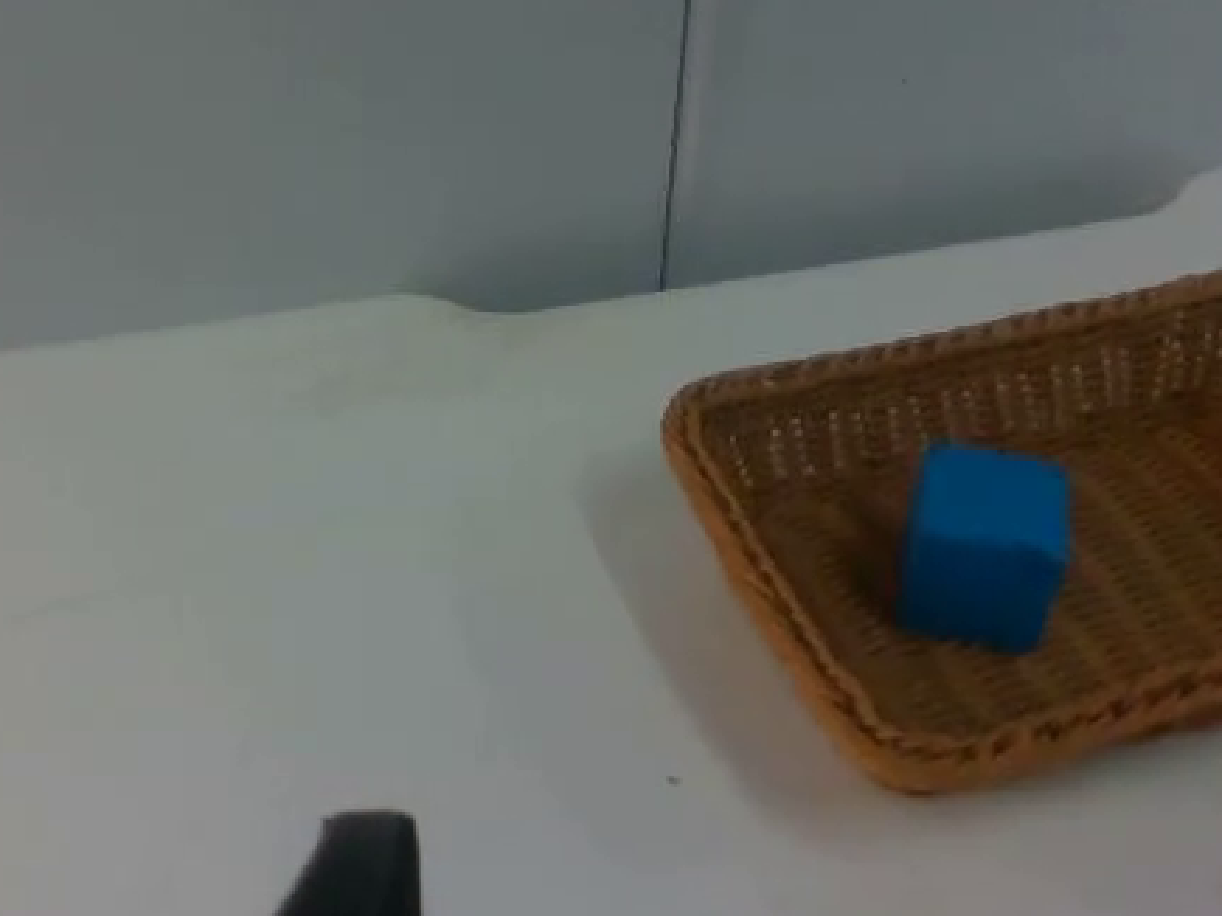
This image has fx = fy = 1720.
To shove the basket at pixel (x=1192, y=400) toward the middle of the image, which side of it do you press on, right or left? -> right
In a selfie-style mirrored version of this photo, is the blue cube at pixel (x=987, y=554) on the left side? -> yes
